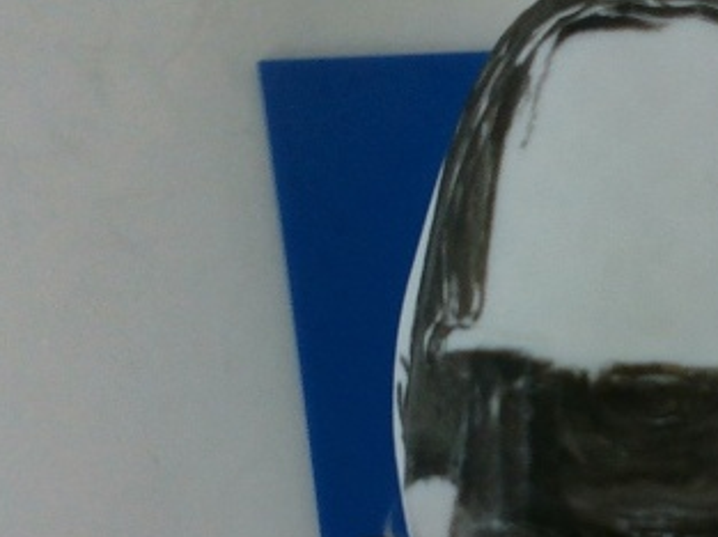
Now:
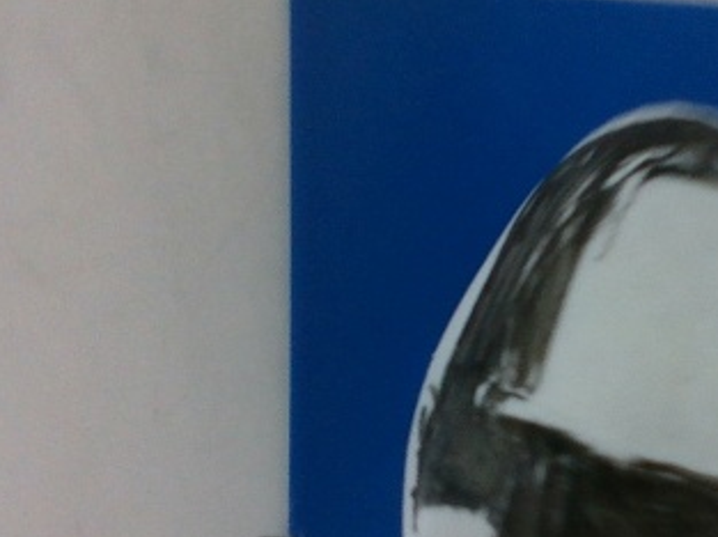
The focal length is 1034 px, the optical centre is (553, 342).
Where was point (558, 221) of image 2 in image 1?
moved
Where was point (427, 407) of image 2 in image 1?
moved
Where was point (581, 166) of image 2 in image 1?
moved
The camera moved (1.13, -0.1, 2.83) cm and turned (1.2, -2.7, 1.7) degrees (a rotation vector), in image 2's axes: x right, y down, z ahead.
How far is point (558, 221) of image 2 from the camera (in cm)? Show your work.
In image 1: it moved, so can't triangulate
Depth by eye ≈ 11.6 cm
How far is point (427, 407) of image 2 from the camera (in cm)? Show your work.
In image 1: it moved, so can't triangulate
Depth by eye ≈ 12.3 cm
